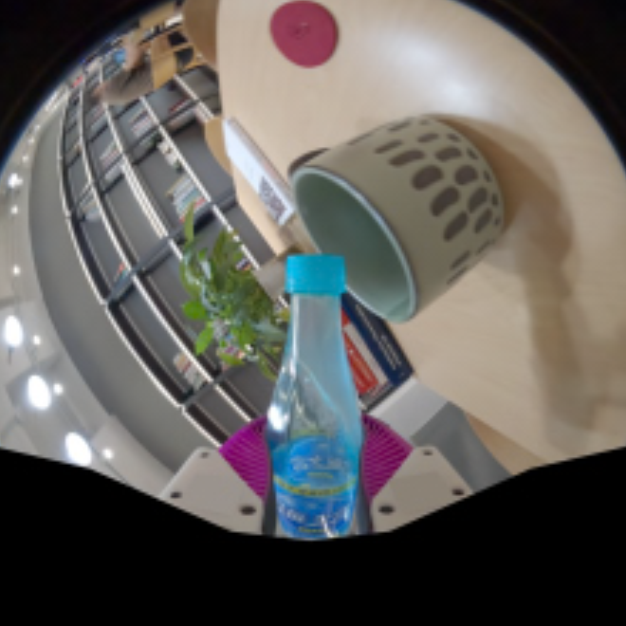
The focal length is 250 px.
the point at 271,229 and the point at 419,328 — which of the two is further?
the point at 271,229

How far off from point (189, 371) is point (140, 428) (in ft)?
3.65

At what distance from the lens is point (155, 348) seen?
1901 mm

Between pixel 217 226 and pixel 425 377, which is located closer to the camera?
pixel 425 377

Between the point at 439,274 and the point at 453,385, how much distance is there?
31.0 cm

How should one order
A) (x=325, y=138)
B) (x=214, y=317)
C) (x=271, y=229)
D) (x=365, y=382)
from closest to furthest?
(x=325, y=138) < (x=365, y=382) < (x=214, y=317) < (x=271, y=229)

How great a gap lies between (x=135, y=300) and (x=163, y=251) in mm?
521

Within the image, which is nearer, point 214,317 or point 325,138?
point 325,138

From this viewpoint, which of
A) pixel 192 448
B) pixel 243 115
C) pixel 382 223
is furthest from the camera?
pixel 192 448

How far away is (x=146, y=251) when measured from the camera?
1.76 meters

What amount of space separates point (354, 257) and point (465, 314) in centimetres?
13.2

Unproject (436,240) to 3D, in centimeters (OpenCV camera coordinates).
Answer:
(5.1, -3.0, 9.1)

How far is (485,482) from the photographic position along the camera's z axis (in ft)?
6.42

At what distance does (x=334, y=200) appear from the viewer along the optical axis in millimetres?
151

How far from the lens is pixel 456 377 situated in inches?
11.96

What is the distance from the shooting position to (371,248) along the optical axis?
0.17m

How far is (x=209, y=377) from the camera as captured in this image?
1.76 meters

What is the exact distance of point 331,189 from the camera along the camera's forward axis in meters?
0.14

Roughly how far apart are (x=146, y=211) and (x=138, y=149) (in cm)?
94.2

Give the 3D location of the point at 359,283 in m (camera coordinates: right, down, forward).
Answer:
(0.033, -0.021, 0.170)

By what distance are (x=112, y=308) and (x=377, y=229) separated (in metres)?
2.24

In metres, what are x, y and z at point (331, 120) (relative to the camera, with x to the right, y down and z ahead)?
(0.017, -0.176, 0.177)

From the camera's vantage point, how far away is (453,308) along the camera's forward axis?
0.22 metres
